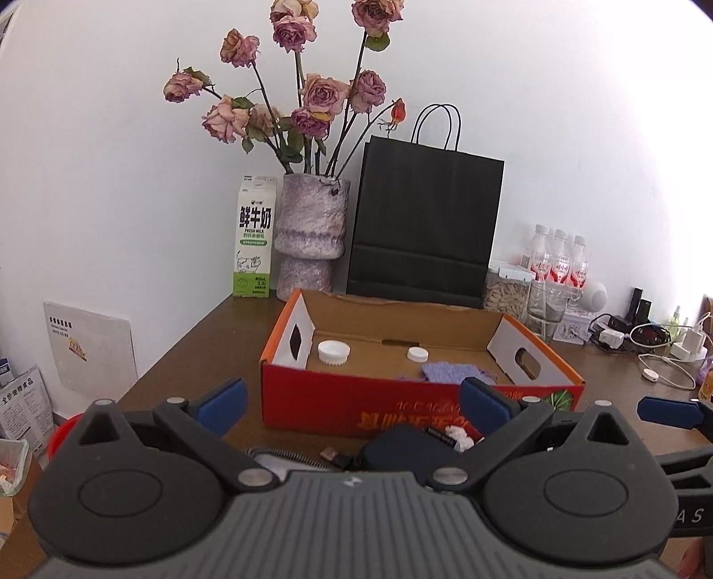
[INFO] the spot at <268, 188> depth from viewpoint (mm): 566
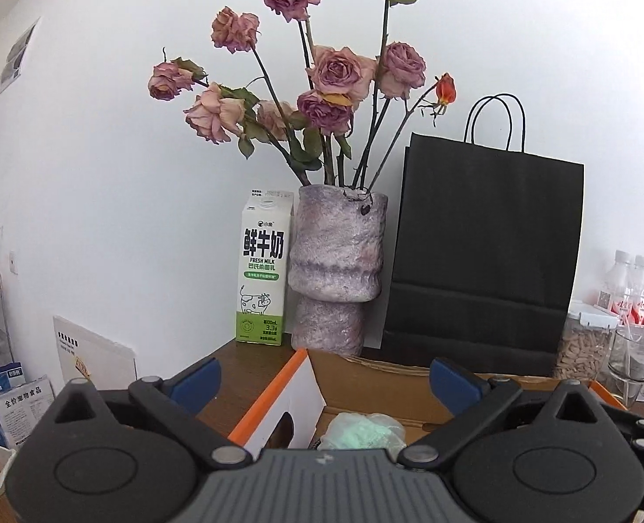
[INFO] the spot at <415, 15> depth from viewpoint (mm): 448
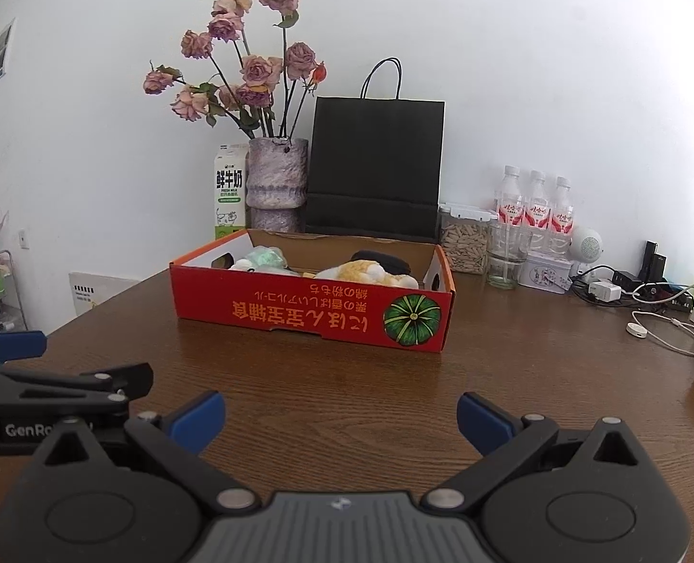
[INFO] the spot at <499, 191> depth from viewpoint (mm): 656
